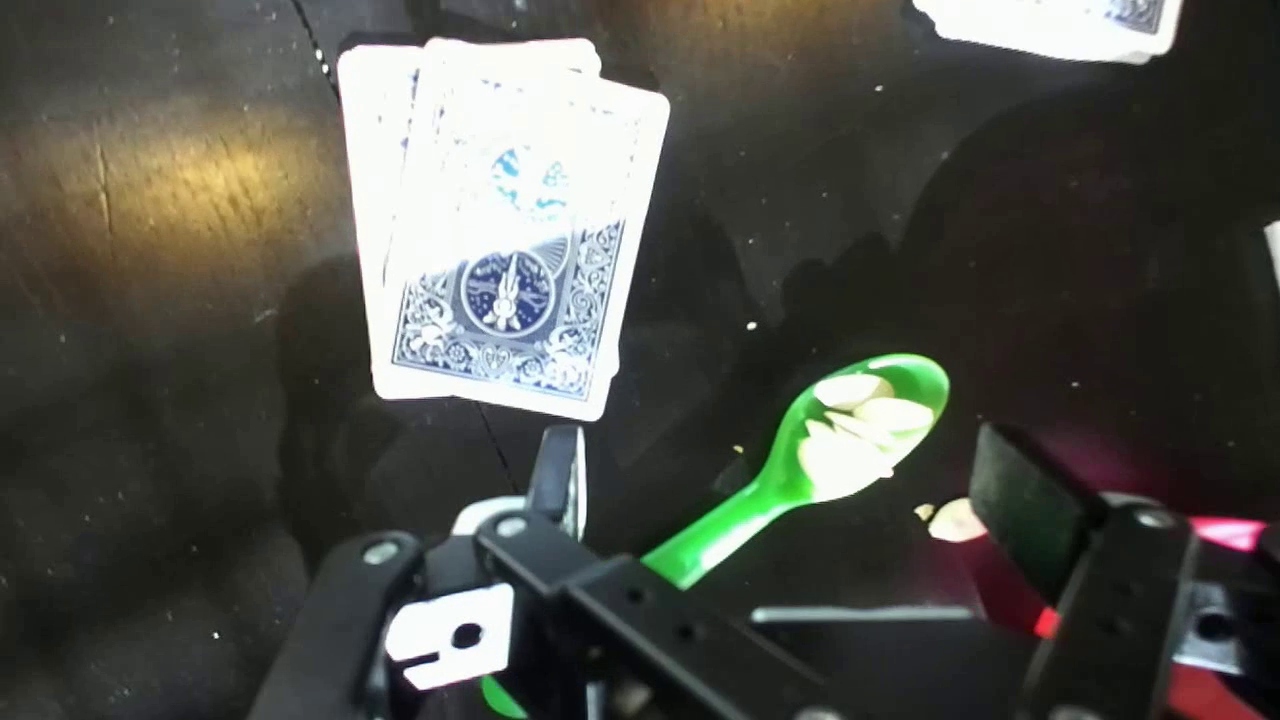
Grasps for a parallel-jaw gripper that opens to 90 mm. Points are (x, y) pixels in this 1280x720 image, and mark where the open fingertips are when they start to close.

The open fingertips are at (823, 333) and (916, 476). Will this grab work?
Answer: Yes

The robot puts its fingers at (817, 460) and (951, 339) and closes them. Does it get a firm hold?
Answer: No

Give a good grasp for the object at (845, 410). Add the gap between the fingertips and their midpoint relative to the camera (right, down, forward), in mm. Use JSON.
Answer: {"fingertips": [[786, 357], [908, 485]], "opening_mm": 53, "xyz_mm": [58, 16, 208]}

